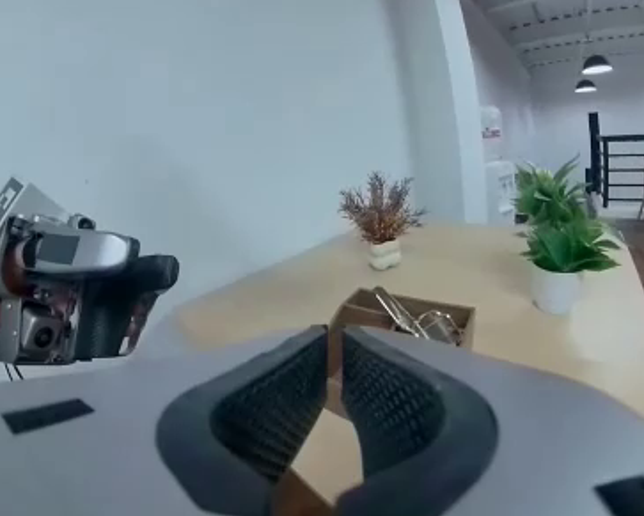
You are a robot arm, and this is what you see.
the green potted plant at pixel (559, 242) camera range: 36 cm
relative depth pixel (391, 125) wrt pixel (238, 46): 55 cm
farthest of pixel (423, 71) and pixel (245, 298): pixel (423, 71)
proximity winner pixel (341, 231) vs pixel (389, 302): pixel (389, 302)
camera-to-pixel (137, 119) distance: 59 cm
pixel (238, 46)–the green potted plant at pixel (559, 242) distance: 103 cm
